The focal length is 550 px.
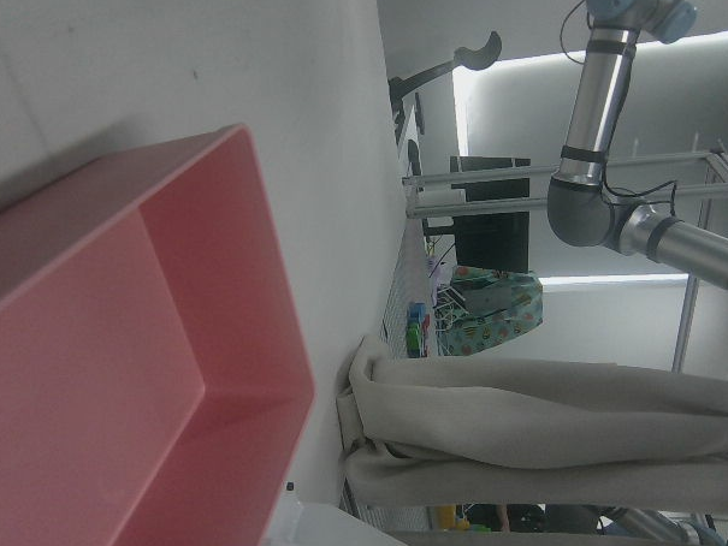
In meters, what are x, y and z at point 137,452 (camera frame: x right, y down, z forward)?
(-0.162, 0.129, 0.396)

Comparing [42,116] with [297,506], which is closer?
[42,116]

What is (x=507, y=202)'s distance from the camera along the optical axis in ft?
5.12

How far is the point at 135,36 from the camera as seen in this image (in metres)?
0.42

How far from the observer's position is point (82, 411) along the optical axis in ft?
1.14

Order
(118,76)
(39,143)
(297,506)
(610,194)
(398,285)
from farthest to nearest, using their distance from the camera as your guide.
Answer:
(398,285) → (610,194) → (297,506) → (118,76) → (39,143)

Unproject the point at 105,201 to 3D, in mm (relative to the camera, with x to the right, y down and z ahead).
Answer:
(-121, -34, 259)

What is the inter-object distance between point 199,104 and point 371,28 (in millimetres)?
887

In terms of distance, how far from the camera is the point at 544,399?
883mm

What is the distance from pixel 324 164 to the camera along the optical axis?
881 mm

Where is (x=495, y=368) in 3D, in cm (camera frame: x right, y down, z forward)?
(21.5, 15.7, 90.9)

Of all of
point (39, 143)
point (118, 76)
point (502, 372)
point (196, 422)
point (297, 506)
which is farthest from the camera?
point (502, 372)

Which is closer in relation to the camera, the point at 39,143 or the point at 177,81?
the point at 39,143

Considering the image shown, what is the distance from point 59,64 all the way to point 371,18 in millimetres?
1064

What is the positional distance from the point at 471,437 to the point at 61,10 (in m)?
0.72

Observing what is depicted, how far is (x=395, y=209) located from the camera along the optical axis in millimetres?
1470

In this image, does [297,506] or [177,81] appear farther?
[297,506]

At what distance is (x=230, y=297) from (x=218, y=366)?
0.246ft

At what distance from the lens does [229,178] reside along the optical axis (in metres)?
0.39

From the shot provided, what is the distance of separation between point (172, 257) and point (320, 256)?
1.372ft

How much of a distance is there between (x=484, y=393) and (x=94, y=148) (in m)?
0.66

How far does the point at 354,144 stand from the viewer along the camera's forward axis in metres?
1.07

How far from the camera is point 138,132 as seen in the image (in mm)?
418
